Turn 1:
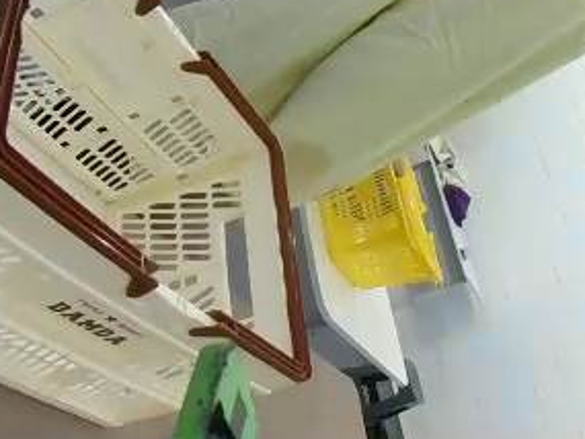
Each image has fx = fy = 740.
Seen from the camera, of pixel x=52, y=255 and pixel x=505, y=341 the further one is pixel x=505, y=341.
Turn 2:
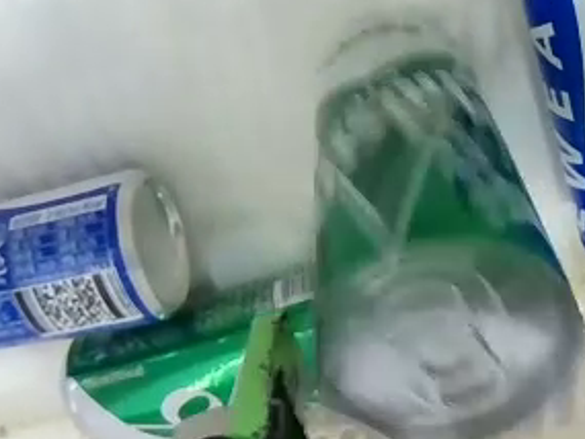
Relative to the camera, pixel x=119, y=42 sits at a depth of 0.24m.
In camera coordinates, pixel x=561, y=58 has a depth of 0.20m.
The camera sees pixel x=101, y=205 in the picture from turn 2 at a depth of 0.24m.
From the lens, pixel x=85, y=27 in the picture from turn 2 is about 0.24m away.
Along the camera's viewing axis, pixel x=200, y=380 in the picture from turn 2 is 0.26m out.
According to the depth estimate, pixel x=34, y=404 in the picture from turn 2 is 0.34m from the camera.
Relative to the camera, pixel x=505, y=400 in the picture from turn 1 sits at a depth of 4.40m.
